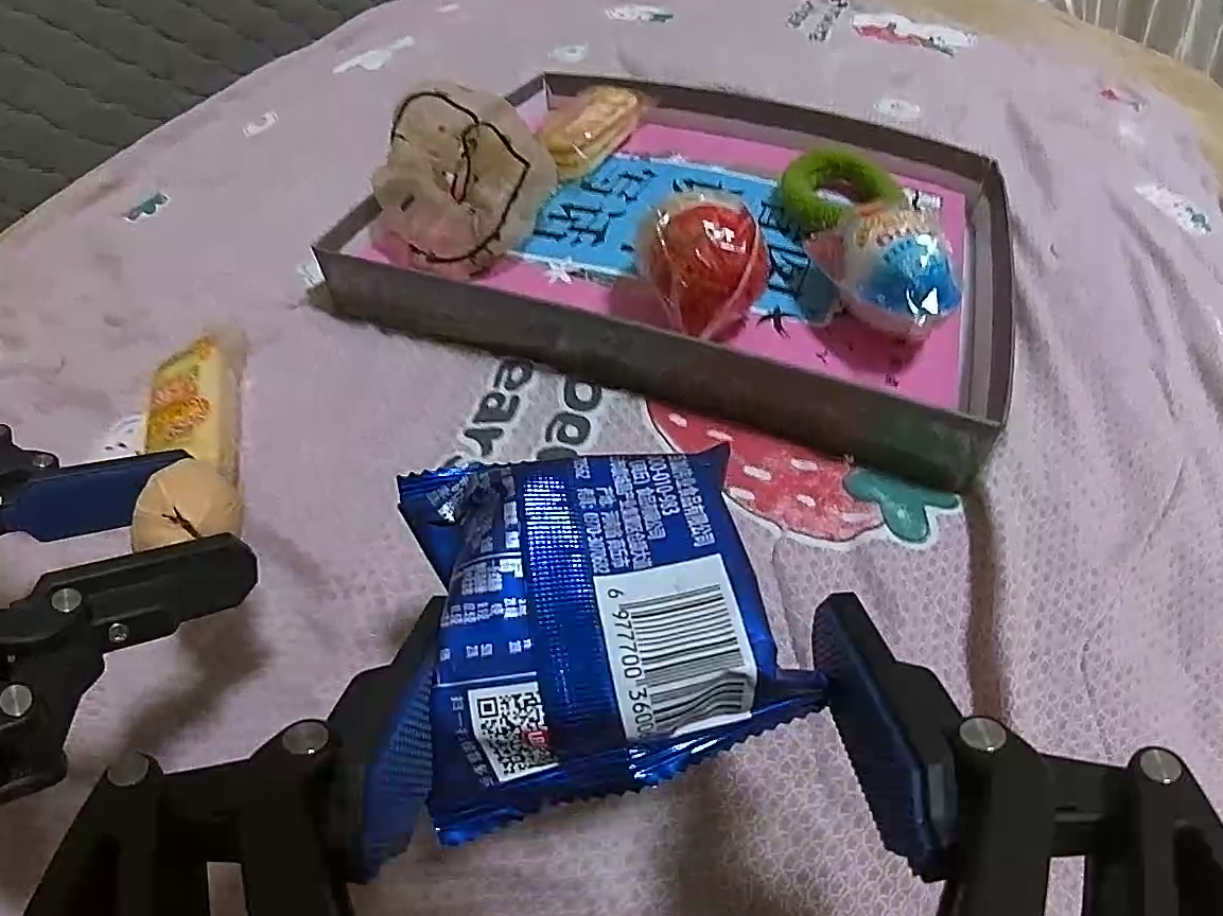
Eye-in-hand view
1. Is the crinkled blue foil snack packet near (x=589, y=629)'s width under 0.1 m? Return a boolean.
True
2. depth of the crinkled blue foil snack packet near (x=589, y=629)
Close to 10 cm.
